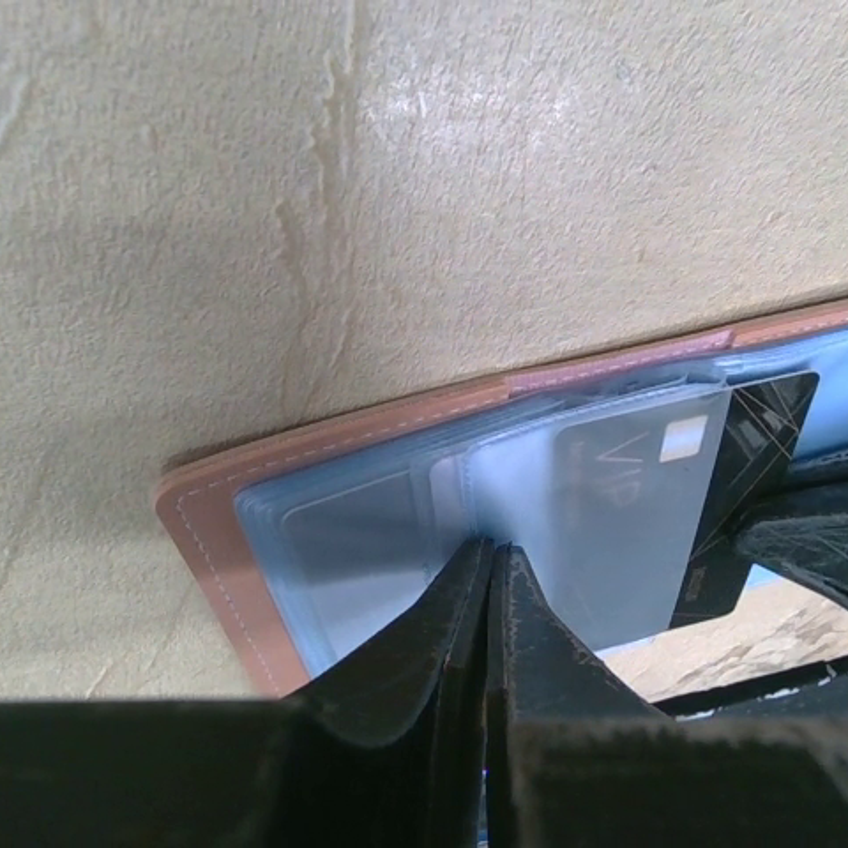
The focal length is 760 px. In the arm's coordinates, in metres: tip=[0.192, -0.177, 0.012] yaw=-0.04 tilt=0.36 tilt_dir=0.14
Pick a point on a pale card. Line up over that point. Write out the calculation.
Pale card: pixel (603, 513)
Going straight down, the gripper lands at: (476, 515)
Error right in the image ≈ 0.025 m
Error up in the image ≈ 0.001 m
Image right, in the arm's axes = (cos(yaw), sin(yaw)) = (cos(-0.04), sin(-0.04)) = (0.999, -0.040)
Image up, in the arm's axes = (-sin(yaw), cos(yaw)) = (0.040, 0.999)
Move = error right * image right + error up * image up = 0.025 * (0.999, -0.040) + 0.001 * (0.040, 0.999) = (0.025, 0.000) m
Goal = tip + move = (0.192, -0.177) + (0.025, 0.000) = (0.217, -0.177) m
Distance to move = sqrt(0.025^2 + 0.000^2) = 0.025 m
Lined up to begin with (within 0.02 m)? 0.025 >= 0.02, so no
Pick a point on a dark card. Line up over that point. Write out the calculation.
Dark card: pixel (762, 416)
Going straight down, the gripper lands at: (476, 515)
Error right in the image ≈ 0.057 m
Error up in the image ≈ 0.018 m
Image right, in the arm's axes = (cos(yaw), sin(yaw)) = (cos(-0.04), sin(-0.04)) = (0.999, -0.040)
Image up, in the arm's axes = (-sin(yaw), cos(yaw)) = (0.040, 0.999)
Move = error right * image right + error up * image up = 0.057 * (0.999, -0.040) + 0.018 * (0.040, 0.999) = (0.058, 0.016) m
Goal = tip + move = (0.192, -0.177) + (0.058, 0.016) = (0.250, -0.161) m
Distance to move = sqrt(0.058^2 + 0.016^2) = 0.060 m
Lined up to begin with (within 0.02 m)? 0.060 >= 0.02, so no
